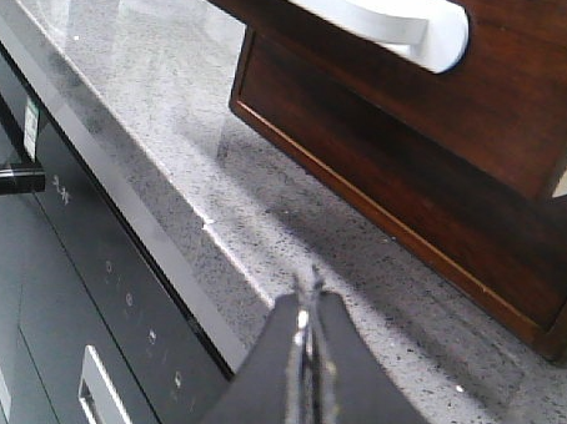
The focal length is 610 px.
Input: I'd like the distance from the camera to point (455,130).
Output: 26.8 cm
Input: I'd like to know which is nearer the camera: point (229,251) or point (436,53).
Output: point (436,53)
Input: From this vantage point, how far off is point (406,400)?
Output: 7.8 cm
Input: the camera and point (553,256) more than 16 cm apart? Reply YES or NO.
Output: YES
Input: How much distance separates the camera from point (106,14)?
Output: 71.2 cm
